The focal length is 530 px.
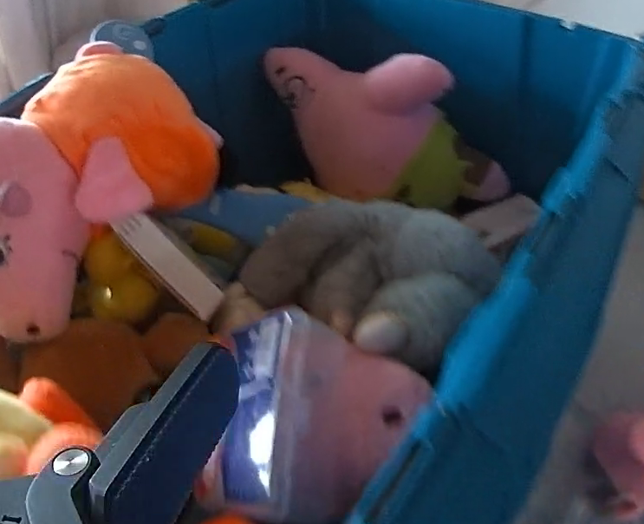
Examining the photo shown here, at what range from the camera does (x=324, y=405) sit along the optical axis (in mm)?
206

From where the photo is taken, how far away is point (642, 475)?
13.15 inches

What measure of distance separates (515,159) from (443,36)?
13.9cm

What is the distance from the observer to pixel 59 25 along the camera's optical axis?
1236mm

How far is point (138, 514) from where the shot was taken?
0.080 meters

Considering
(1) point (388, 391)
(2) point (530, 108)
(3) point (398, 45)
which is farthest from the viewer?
(3) point (398, 45)

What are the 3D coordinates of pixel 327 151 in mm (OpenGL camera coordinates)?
(4, 102, -492)

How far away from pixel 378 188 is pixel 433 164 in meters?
0.055

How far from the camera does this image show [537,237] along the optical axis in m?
0.199

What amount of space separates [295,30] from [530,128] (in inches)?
10.98

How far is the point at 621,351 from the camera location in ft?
1.581

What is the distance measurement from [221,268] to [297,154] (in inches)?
9.88

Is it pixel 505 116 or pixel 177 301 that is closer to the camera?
pixel 177 301

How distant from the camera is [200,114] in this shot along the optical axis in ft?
1.641

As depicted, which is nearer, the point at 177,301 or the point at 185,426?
the point at 185,426

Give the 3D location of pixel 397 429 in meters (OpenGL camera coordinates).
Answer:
(0.027, -0.066, -0.204)

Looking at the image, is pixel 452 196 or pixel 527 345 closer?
pixel 527 345

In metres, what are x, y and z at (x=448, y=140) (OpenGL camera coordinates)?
(0.113, 0.110, -0.466)

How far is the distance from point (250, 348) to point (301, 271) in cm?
9.2

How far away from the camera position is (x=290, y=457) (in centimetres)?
18.8

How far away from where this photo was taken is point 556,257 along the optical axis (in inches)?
7.77

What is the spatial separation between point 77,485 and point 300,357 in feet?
0.443

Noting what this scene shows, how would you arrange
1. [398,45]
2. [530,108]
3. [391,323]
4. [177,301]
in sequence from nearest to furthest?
[391,323] → [177,301] → [530,108] → [398,45]
